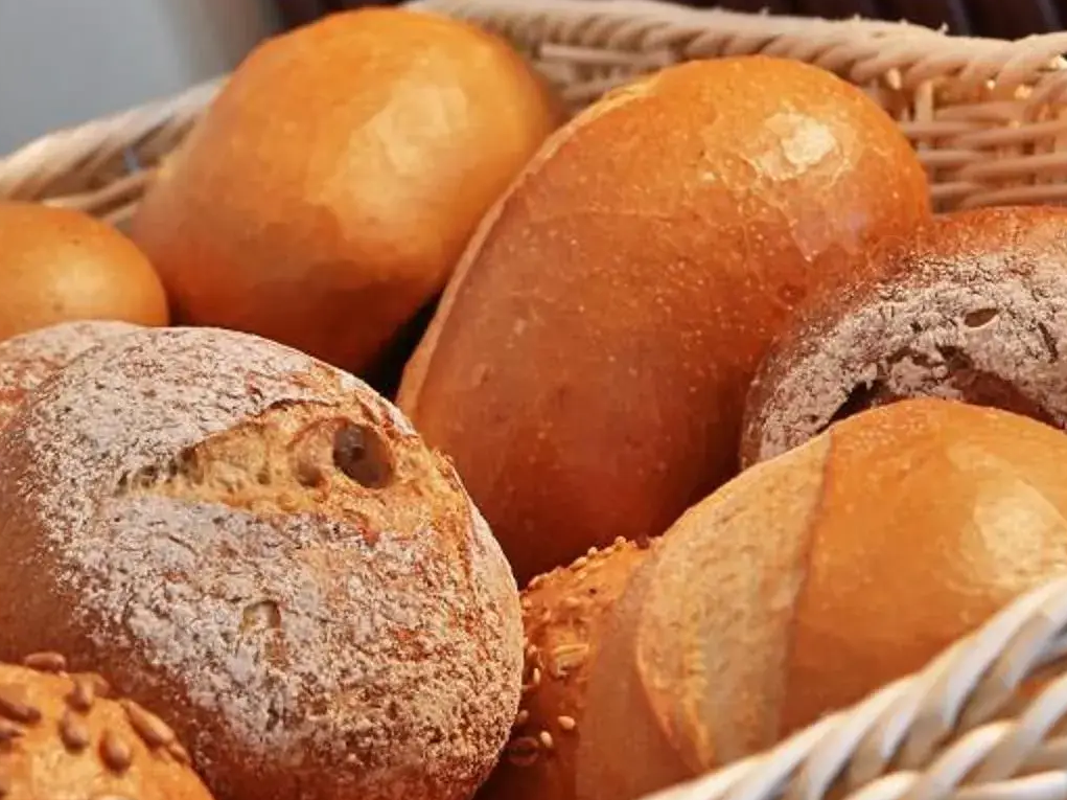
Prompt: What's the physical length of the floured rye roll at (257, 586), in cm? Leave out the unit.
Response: 8.7

